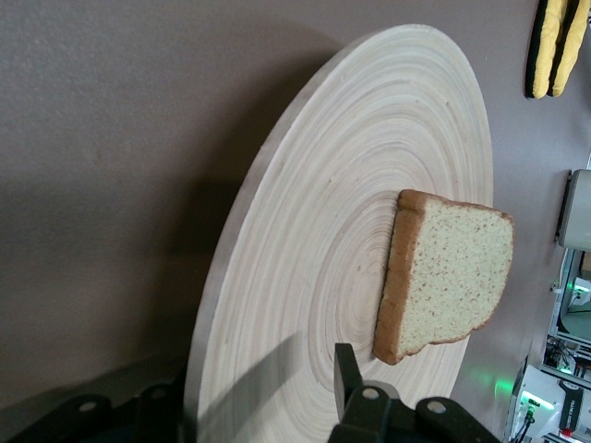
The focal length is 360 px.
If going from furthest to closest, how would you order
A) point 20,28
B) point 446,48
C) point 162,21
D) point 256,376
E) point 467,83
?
1. point 467,83
2. point 446,48
3. point 256,376
4. point 162,21
5. point 20,28

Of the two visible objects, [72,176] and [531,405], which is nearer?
[72,176]

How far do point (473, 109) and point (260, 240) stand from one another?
0.204m

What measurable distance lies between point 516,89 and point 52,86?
20.84 inches

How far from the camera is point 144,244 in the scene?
0.126 m

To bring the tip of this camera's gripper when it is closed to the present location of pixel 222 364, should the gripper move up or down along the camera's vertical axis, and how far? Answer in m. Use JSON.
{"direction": "up", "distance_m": 0.019}

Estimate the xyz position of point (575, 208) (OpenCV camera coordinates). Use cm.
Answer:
(86.1, -5.4, 110.0)

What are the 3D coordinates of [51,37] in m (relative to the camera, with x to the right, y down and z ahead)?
(-0.067, -0.051, 0.096)

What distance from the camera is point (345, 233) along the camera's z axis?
0.634 feet

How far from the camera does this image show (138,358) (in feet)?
0.434

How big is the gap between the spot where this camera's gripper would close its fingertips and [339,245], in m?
0.066

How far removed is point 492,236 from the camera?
0.281 metres

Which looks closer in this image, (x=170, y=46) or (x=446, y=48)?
(x=170, y=46)

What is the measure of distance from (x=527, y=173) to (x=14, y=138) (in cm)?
71.0

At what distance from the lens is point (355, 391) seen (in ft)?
0.381

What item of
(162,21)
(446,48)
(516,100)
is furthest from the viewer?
(516,100)

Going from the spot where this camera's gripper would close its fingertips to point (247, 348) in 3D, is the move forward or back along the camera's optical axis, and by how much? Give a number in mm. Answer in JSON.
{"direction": "back", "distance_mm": 35}

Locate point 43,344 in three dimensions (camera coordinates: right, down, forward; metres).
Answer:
(-0.077, 0.036, 0.108)

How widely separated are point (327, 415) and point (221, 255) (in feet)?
0.505

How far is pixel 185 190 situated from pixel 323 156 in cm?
5.6

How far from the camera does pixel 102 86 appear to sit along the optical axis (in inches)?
4.21

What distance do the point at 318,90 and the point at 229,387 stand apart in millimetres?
103

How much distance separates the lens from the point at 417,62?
180 mm

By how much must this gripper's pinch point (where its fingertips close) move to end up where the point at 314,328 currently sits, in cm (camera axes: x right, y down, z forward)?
(1.9, -0.9, 2.3)

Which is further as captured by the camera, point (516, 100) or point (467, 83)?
point (516, 100)

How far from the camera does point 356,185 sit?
18.8 centimetres

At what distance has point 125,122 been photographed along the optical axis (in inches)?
4.47
